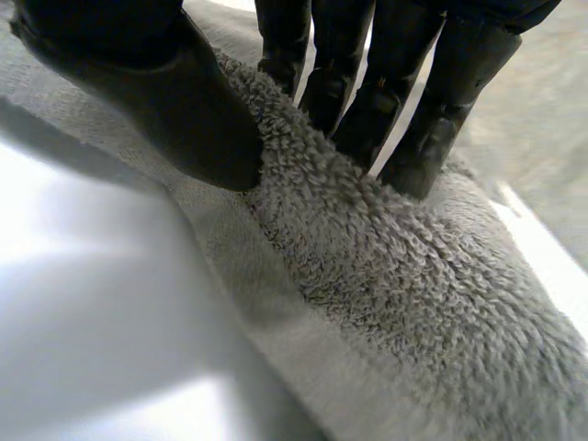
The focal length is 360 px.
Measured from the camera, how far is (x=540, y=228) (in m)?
0.598

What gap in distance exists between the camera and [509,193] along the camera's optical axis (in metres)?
0.632

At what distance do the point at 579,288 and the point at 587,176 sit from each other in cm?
18.7

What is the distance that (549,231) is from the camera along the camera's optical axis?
1.992 ft

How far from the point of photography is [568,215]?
1.944ft

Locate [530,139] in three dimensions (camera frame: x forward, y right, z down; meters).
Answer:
(0.631, 0.422, -0.138)

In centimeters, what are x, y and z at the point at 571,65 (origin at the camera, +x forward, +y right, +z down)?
(59.1, 46.3, -25.0)

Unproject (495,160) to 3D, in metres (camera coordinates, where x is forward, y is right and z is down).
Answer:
(0.671, 0.382, -0.107)

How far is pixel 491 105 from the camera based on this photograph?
2.224 ft

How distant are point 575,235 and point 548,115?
0.208m

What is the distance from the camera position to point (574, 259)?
58.4cm

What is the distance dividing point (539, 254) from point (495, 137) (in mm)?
250

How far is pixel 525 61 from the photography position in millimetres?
638

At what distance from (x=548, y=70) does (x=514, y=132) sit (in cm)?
11.1

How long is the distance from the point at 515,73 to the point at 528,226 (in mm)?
285

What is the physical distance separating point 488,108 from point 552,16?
17.0 cm

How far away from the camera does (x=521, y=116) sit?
642 millimetres

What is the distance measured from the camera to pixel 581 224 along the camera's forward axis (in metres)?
0.581
